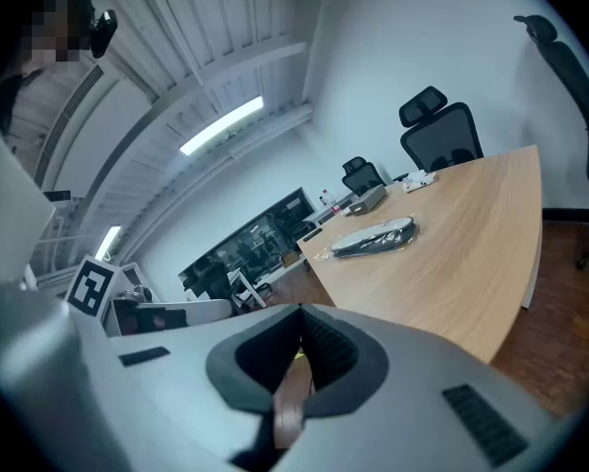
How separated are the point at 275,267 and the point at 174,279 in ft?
8.187

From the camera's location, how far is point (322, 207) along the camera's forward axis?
2887mm

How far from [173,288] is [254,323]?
432.0 cm

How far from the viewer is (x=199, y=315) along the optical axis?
0.133m

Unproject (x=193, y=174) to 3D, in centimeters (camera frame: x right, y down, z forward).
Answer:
(-198.4, -118.7, 249.9)

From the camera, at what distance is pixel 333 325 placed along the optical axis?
0.251ft

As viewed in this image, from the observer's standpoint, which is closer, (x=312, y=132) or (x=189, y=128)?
(x=189, y=128)

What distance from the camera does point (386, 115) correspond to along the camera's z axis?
1.190 meters

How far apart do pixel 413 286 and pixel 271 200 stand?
10.039ft

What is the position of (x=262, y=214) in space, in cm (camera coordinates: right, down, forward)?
(-68.0, -46.5, 314.4)

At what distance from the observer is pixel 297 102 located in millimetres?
2319

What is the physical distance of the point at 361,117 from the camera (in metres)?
1.518

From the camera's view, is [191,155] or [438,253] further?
[191,155]

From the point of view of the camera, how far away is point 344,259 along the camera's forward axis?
440mm

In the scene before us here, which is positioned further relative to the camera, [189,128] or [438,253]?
[189,128]

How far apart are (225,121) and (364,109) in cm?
173.0

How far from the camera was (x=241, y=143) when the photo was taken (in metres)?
2.407
